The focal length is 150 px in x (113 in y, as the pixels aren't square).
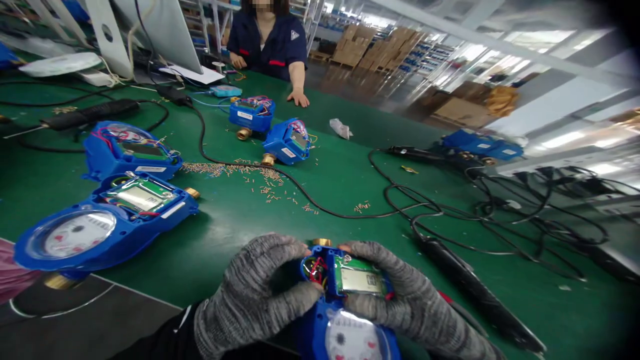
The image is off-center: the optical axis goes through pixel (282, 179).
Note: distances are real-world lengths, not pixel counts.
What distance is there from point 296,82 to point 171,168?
840 mm

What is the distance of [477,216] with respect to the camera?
0.440 m

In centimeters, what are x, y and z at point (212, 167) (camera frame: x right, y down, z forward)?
(-16.9, -3.7, 37.3)

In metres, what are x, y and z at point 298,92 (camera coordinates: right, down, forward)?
(0.076, -0.560, 0.754)

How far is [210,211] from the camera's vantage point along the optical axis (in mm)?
306

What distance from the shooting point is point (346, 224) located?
1.093 feet

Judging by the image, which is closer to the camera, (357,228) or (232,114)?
(357,228)

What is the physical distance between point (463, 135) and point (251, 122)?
88.9 centimetres

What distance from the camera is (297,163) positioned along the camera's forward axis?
0.436m

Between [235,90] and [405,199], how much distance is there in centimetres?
81.0

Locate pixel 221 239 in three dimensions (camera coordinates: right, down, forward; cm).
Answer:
(-10.7, 13.9, 27.2)

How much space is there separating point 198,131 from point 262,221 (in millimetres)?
400

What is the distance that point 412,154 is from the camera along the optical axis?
56.0 cm

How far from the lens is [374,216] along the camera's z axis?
363 millimetres

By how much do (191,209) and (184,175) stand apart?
0.512 feet

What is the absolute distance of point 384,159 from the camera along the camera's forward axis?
0.549m

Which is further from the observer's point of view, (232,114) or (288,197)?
(232,114)

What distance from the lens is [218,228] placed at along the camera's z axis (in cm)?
28.5

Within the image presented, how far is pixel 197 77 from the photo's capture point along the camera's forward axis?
2.067 ft

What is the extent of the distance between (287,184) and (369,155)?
0.357m
